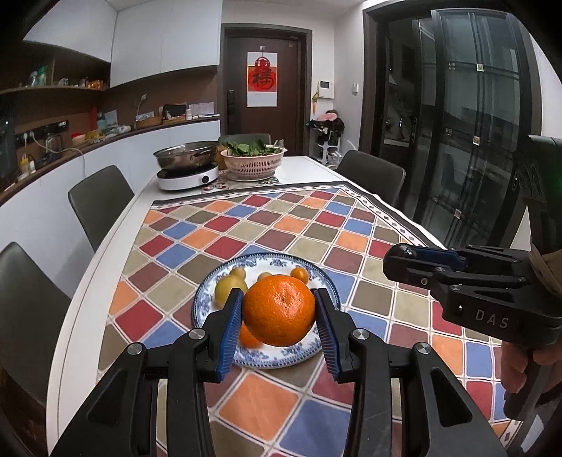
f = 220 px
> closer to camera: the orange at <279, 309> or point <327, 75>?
The orange at <279, 309>
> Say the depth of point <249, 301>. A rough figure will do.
10 centimeters
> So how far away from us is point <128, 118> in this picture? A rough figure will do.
149 centimeters
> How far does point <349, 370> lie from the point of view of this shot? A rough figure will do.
6 centimeters
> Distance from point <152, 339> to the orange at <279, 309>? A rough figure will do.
26 centimeters
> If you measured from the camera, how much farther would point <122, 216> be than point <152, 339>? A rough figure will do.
32 centimeters
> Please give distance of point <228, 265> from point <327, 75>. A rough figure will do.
244 centimeters
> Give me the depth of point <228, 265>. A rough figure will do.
37 centimeters
